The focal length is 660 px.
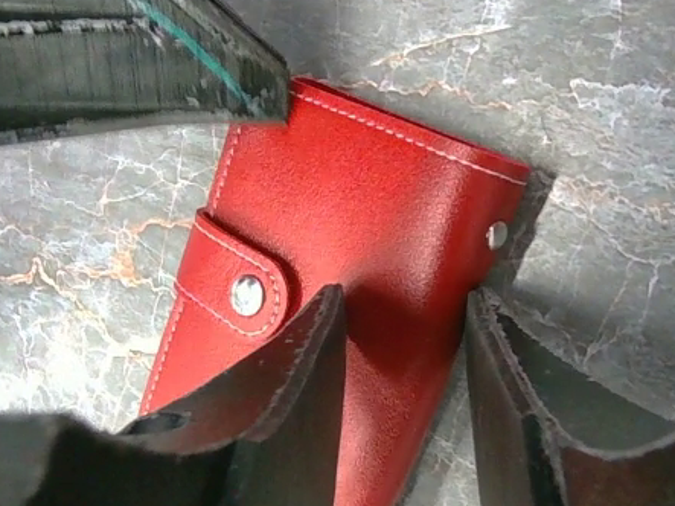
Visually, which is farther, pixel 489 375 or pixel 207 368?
pixel 207 368

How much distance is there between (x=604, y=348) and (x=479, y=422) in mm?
38

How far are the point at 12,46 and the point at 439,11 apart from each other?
0.094 metres

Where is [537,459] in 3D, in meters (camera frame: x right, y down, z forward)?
(0.020, 0.021, 0.065)

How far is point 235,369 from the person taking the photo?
9.9 centimetres

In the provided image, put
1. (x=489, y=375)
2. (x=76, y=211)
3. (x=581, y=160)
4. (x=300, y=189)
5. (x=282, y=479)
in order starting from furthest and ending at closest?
(x=76, y=211)
(x=300, y=189)
(x=581, y=160)
(x=489, y=375)
(x=282, y=479)

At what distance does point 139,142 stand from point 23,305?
0.269ft

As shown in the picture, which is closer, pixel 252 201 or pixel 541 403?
pixel 541 403

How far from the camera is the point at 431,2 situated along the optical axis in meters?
0.154

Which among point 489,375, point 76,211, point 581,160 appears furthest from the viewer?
point 76,211

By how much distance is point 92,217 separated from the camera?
0.227 m

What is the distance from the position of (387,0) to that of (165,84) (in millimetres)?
57

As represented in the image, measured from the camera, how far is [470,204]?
0.135 meters

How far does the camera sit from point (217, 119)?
16.1cm

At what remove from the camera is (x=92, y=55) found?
15.0cm

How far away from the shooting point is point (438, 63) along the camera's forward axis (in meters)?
0.155

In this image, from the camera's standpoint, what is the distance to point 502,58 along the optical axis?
5.72 inches

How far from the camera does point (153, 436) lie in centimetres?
7.3

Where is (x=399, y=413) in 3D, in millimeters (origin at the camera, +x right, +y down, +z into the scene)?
(14, 36, 148)

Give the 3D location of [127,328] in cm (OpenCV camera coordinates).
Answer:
(-6.6, 2.4, 22.0)

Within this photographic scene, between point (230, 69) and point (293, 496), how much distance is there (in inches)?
4.04

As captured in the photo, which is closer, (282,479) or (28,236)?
(282,479)

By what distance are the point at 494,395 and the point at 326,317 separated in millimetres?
37
